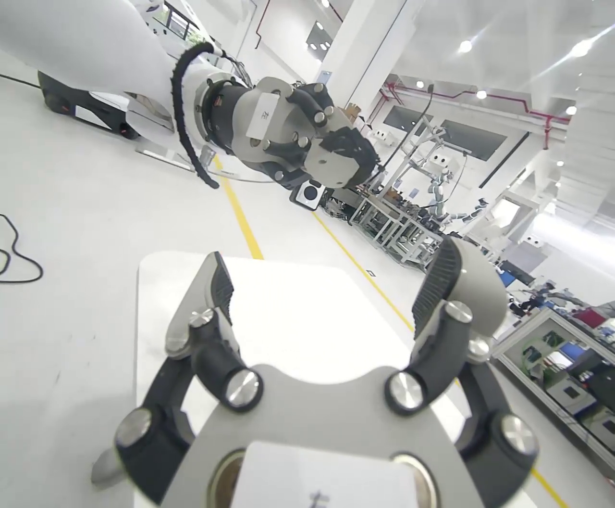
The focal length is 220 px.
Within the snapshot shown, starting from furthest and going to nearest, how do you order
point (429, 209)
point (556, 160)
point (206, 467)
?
point (556, 160), point (429, 209), point (206, 467)

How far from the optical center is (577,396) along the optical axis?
2.04 m

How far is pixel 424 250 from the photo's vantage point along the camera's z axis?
171.08 inches

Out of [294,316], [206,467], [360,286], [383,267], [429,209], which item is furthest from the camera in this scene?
[429,209]

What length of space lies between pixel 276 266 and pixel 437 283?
1.750 feet

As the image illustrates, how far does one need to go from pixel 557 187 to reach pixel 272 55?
332.04 inches

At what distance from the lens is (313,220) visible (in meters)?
3.43

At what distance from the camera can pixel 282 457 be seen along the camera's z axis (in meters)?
0.04

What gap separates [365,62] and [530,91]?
3655 millimetres

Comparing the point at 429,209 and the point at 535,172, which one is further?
the point at 535,172

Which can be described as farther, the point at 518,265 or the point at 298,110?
the point at 518,265

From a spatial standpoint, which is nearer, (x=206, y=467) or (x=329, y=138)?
(x=206, y=467)

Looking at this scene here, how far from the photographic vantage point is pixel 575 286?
4.96 m

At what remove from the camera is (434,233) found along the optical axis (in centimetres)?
391.7

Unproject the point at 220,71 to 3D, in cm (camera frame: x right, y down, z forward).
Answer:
(-9.5, -14.8, 19.2)

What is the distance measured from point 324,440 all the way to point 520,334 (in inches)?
137.55

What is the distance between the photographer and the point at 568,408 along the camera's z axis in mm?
2046

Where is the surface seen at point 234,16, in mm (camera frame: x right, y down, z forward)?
(-2316, -5598, 5426)

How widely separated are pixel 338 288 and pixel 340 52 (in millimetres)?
5925

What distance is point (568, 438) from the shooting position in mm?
2031

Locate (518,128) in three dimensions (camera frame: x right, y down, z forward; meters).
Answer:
(4.904, -2.772, 5.452)

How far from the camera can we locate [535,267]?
552.9 cm

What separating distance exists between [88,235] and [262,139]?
150.1 centimetres
